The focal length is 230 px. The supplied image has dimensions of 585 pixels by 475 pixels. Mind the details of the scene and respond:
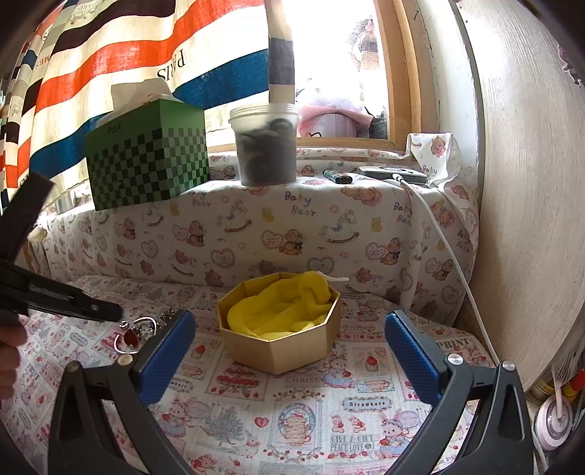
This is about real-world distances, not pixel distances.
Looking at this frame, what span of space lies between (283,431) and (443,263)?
0.961ft

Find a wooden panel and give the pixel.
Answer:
(529, 182)

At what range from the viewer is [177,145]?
0.818 feet

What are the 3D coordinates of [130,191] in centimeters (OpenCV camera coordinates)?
(-22.3, -7.6, 24.6)

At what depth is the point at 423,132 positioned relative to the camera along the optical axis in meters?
0.301

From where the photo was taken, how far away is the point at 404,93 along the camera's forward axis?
31.2cm

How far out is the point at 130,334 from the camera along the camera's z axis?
7.86 inches

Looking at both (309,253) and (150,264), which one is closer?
(309,253)

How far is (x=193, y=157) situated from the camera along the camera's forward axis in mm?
300

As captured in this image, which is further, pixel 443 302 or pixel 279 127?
pixel 443 302

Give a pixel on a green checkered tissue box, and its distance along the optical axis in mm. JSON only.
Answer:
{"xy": [146, 168], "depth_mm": 231}

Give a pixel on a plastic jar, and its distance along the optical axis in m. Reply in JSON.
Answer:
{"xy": [264, 145], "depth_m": 0.253}

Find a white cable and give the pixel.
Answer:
(393, 173)

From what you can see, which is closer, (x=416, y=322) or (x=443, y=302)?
(x=416, y=322)

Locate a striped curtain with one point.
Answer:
(109, 54)

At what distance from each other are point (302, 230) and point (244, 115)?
0.517 feet

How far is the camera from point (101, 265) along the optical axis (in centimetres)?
33.3

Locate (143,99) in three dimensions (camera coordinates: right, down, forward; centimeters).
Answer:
(-20.2, -20.1, 20.7)

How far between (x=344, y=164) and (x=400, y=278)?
7.72 inches

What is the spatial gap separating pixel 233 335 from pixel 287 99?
28.1 cm

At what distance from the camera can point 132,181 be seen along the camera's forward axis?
0.783ft

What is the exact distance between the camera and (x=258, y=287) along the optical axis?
272 mm
